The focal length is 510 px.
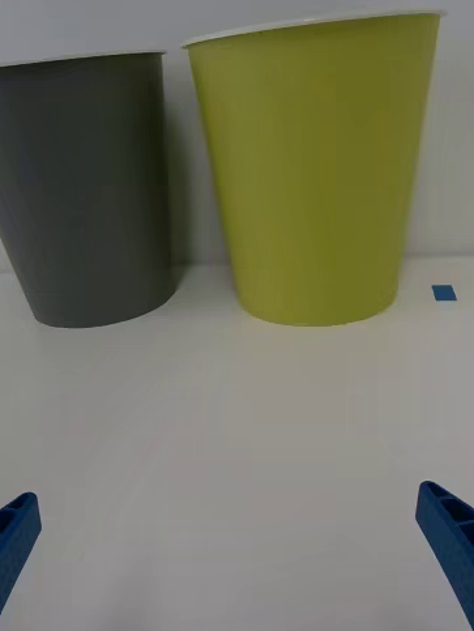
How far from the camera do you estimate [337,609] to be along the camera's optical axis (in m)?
0.21

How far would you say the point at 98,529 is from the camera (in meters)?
0.26

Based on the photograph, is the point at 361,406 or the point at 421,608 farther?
the point at 361,406

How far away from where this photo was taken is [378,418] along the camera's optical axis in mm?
330

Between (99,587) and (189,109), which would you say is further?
(189,109)

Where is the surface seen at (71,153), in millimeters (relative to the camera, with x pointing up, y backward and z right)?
(128, -414, -132)

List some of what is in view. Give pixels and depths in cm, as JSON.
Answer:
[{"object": "light green bin", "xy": [316, 170], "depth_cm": 39.2}, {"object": "gray bin", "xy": [81, 183], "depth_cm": 42.9}]

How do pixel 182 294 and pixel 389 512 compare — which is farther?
pixel 182 294

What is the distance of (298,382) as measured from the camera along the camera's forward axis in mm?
379

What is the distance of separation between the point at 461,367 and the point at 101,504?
269 mm

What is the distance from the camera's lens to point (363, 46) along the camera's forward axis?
0.35m

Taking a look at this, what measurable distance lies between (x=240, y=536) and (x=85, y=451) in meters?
0.13

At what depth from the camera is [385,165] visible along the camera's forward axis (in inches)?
15.77

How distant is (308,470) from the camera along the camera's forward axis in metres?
0.29

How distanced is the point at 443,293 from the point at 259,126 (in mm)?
245

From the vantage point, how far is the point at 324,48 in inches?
13.63

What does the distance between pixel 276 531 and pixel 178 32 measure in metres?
0.47

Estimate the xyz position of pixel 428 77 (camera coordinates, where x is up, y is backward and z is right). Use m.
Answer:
(0.182, -0.407, 0.147)
